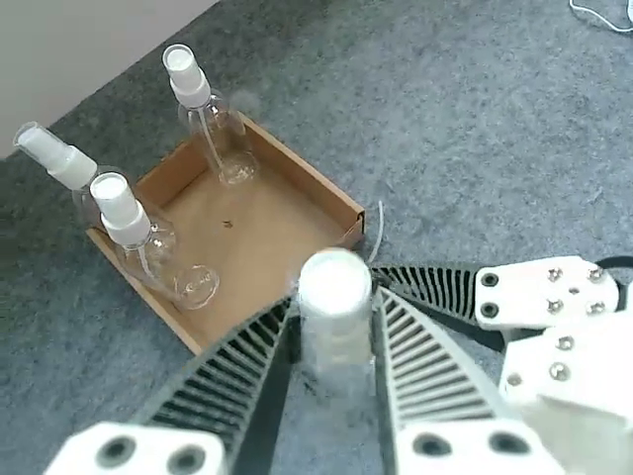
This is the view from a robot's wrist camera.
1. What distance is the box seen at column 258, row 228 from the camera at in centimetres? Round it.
36 cm
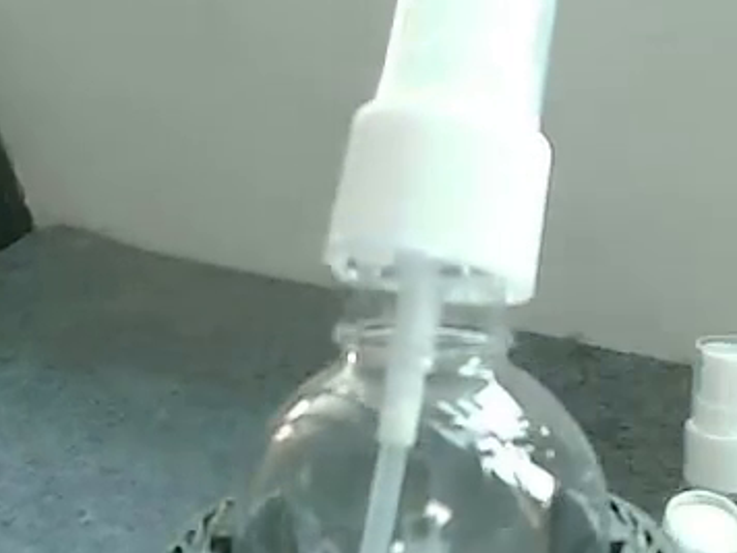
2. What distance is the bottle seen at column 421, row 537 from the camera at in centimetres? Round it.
11 cm
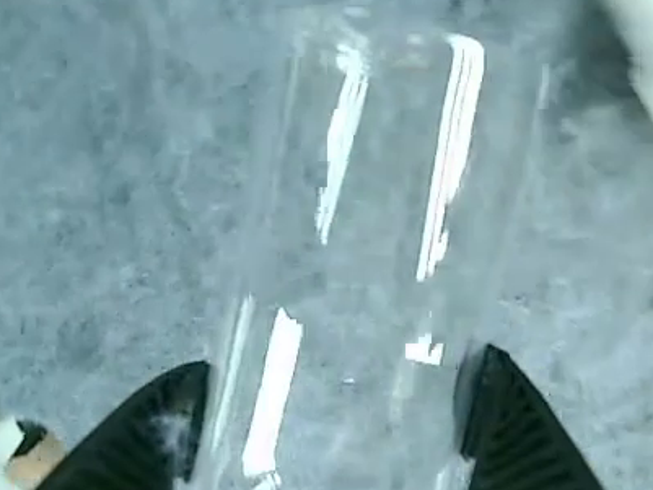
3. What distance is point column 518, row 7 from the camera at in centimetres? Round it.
15 cm
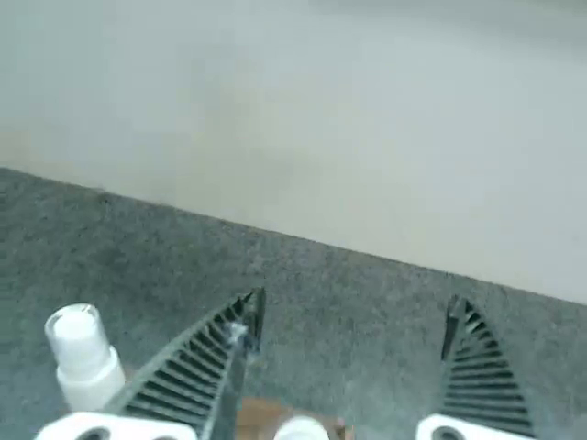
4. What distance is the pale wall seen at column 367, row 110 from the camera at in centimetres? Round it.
26 cm
